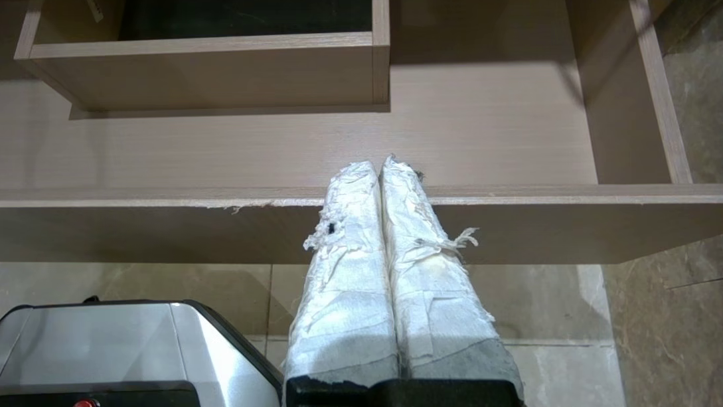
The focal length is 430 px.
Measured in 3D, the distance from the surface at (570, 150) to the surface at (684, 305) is 24.6 cm.
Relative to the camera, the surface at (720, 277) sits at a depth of 49.8 cm.
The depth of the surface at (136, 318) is 49.0 cm.
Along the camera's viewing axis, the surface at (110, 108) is 55.7 cm out.
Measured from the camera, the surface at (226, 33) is 64.9 cm away.
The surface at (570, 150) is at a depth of 53.0 cm.
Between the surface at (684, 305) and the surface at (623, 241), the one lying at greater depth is the surface at (684, 305).
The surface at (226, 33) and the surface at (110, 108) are 20.8 cm apart.
